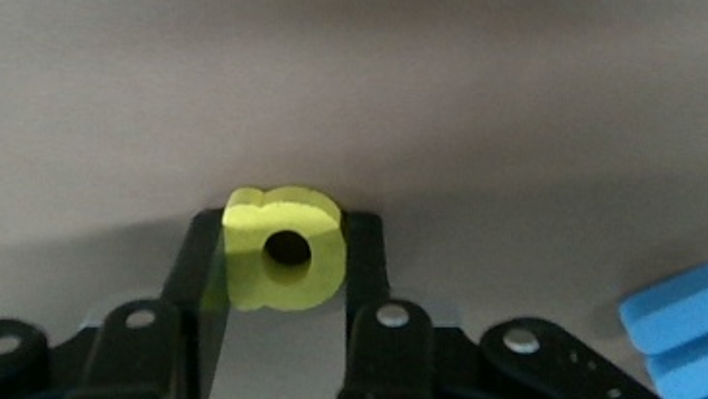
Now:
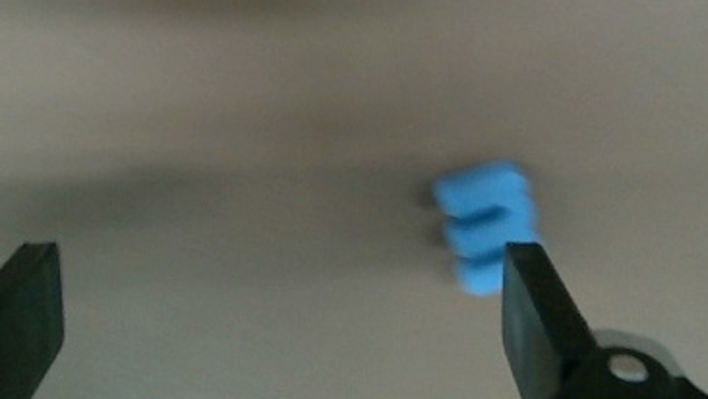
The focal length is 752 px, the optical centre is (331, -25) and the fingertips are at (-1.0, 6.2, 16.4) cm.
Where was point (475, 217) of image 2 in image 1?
[682, 350]
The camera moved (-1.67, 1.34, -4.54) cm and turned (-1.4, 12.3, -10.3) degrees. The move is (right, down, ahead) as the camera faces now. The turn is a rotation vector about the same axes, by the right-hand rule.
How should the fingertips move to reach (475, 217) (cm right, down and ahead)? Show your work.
In image 1: (682, 350)
Lens distortion: small
Corrected for the turn = (682, 350) rotated by (1.4, -12.3, 10.3) degrees = (435, 343)
Parallax in y = 343 - 217 = 126 px
Pixels from centre = 343 - (-25) = 368 px
Depth = (focal length * move down - pixels from centre * move ahead) / parallax = (752 * 1.34 - 368 * (-4.54)) / 126 = (1007.68 - (-1670.72)) / 126 = 2678.4 / 126 = 21.3 cm
Right of the camera = (x - centre x) * depth / focal length = (475 - 331) * 21.3 / 752 = 4.1 cm
Down from the camera = (y - centre y) * depth / focal length = (217 - (-25)) * 21.3 / 752 = 6.9 cm
From the fingertips = (right, down, depth) - fingertips = (4.1, 6.9, 21.3) - (-1.0, 6.2, 16.4) = (5.1, 0.7, 4.9) cm
Between the fingers? no
